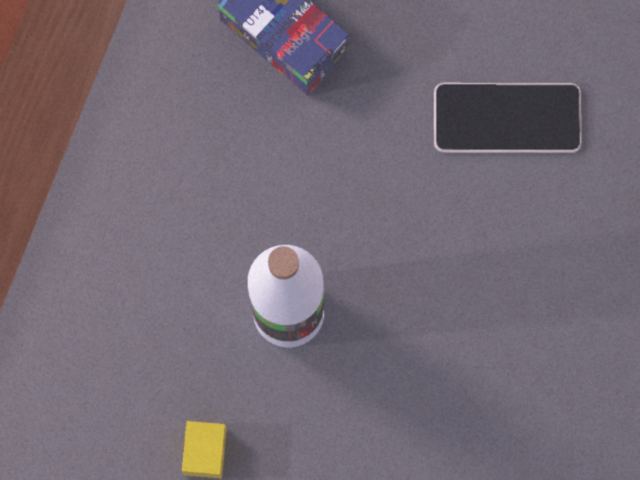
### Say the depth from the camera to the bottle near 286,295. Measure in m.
Roughly 2.72 metres

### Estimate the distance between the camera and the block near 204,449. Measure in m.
Roughly 2.88 metres

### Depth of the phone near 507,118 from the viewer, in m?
Roughly 2.97 metres

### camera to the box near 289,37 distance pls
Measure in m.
Roughly 2.93 metres

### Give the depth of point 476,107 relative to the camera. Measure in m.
Roughly 2.98 metres

